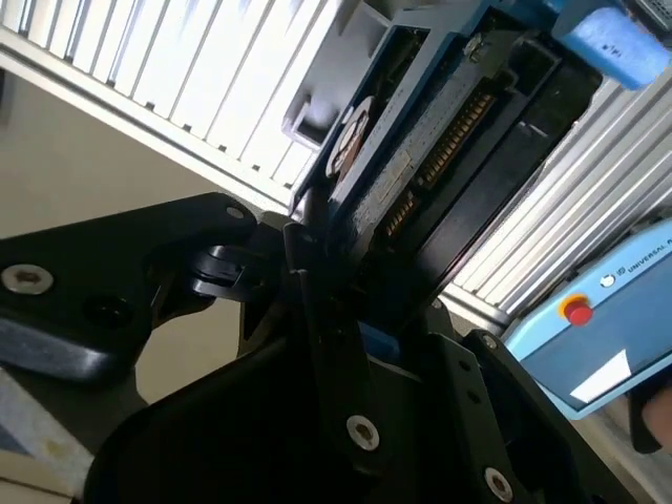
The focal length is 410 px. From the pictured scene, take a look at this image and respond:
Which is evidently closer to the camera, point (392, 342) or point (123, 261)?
point (123, 261)

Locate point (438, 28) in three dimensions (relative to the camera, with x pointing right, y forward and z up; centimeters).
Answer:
(2.9, 11.7, 6.5)

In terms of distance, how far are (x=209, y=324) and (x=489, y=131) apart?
4.624ft

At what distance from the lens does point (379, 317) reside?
0.361ft

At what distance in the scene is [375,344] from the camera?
0.354 ft

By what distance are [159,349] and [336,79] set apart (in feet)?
4.314

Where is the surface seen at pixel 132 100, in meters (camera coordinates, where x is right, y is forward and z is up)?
(-0.205, 0.414, 0.156)

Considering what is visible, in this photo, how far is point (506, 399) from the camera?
10.0 centimetres

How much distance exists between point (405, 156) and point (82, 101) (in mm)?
426

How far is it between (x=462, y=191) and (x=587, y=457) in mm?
63

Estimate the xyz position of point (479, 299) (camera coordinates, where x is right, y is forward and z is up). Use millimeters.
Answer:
(189, 547, -58)

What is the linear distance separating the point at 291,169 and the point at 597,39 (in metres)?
0.394

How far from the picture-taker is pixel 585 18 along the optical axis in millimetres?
74

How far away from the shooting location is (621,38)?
0.075m

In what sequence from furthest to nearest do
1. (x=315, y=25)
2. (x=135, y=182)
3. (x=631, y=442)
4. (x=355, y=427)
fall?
(x=135, y=182), (x=631, y=442), (x=315, y=25), (x=355, y=427)

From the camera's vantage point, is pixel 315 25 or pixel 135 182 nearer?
pixel 315 25

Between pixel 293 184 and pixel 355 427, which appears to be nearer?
pixel 355 427

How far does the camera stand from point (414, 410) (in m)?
0.085

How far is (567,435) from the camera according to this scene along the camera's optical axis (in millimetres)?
90

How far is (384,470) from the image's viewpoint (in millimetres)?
61

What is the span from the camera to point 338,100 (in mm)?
410

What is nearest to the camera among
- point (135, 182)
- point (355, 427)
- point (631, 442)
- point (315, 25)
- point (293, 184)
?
point (355, 427)

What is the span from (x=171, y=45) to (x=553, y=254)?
0.489 metres
